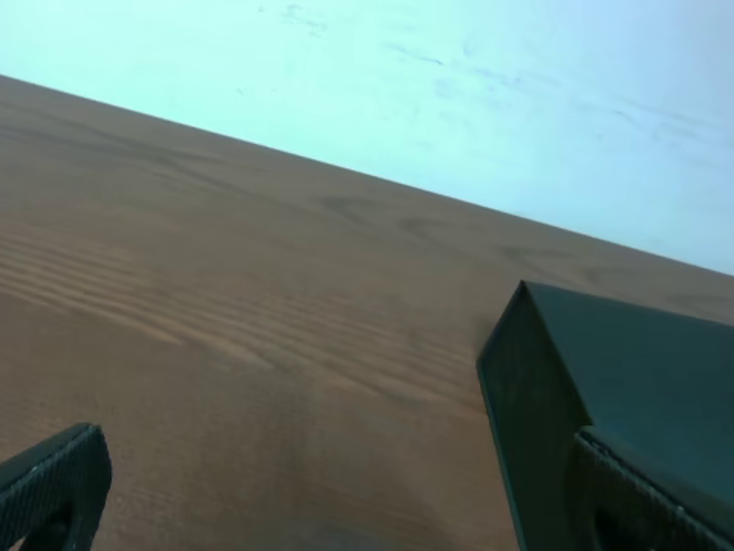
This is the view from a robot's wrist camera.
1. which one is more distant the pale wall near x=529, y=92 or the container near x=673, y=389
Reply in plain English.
In this photo, of the pale wall near x=529, y=92 and the container near x=673, y=389, the more distant one is the pale wall.
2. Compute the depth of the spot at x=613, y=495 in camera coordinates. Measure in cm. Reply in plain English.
The distance from the camera to the spot at x=613, y=495 is 8.1 centimetres.
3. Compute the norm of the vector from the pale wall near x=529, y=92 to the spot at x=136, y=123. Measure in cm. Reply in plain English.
The segment joining the pale wall near x=529, y=92 and the spot at x=136, y=123 has a length of 45.9 centimetres.
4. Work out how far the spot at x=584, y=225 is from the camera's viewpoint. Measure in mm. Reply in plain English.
The camera sees the spot at x=584, y=225 at a depth of 669 millimetres.
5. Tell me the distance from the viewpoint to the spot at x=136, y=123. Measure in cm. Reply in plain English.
The spot at x=136, y=123 sits 56.7 centimetres from the camera.
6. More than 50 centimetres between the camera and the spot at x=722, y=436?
no
